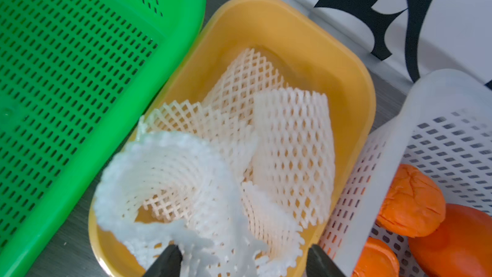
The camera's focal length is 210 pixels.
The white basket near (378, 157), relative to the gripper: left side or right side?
right
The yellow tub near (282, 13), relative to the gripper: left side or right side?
right
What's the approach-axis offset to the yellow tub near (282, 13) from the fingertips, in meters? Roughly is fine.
0.15 m
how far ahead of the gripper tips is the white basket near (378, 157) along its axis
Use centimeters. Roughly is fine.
6 cm
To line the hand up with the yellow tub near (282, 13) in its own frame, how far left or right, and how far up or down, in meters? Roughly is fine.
right by 0.03 m and up by 0.10 m
